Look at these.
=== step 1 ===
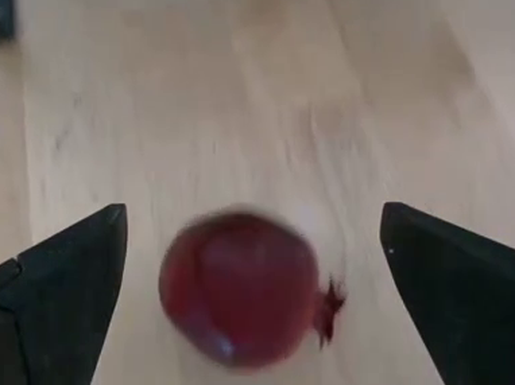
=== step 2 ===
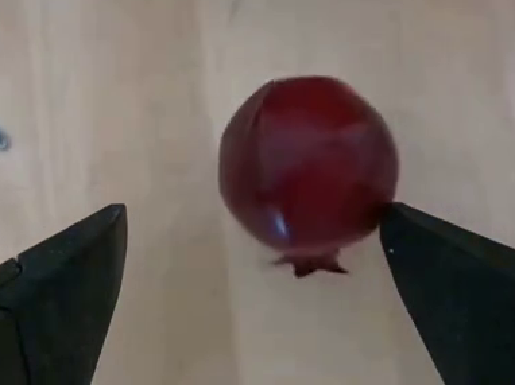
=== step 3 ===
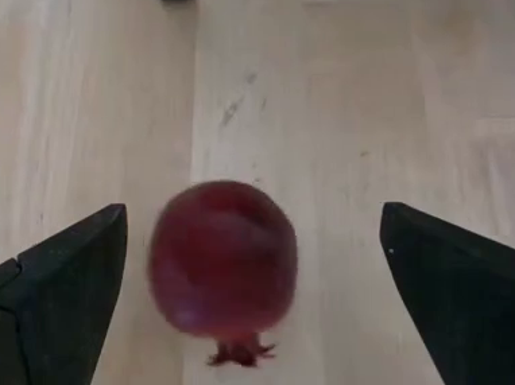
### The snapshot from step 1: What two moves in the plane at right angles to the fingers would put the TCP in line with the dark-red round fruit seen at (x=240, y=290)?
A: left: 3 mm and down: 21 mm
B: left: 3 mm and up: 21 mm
A

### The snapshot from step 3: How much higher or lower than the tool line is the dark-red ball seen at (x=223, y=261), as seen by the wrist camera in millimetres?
Down: 16 mm.

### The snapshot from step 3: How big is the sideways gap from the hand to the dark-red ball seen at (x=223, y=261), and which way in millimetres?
Left: 7 mm.

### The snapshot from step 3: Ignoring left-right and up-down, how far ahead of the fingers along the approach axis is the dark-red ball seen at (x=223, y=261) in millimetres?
5 mm.

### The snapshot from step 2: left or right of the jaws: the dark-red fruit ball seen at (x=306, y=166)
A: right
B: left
A

